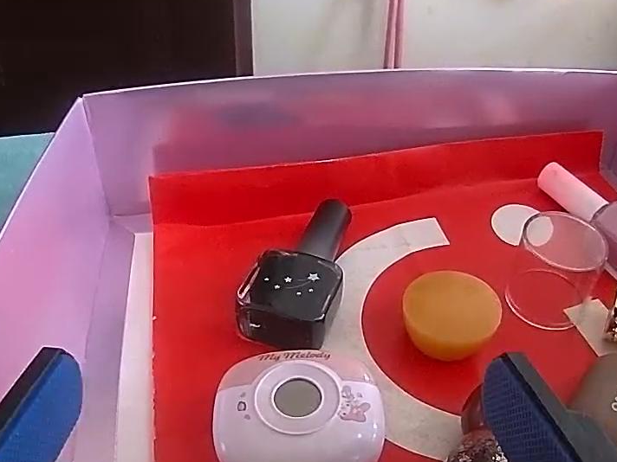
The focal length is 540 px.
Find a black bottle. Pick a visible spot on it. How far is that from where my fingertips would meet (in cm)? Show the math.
Where the fingertips would meet: pixel (277, 347), depth: about 13.1 cm
Black bottle: pixel (290, 295), depth: about 18.8 cm
Forward = object depth - fingertip depth = 18.8 - 13.1 = 5.7 cm
Right of the fingertips: about 0.5 cm
Down from the fingertips: about -0.4 cm
Total distance = sqrt(forward^2 + right^2 + down^2) = sqrt(5.7^2 + 0.5^2 + (-0.4)^2) = 5.7 cm
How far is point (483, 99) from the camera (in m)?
0.252
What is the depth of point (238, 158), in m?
0.250
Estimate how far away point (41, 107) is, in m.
1.025
